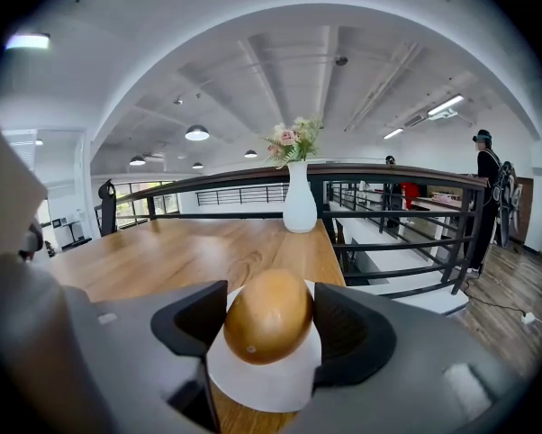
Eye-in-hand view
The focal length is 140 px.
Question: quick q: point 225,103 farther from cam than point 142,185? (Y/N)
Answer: N

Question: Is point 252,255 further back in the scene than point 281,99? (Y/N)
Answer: N

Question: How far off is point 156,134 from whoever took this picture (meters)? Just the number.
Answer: 3.76

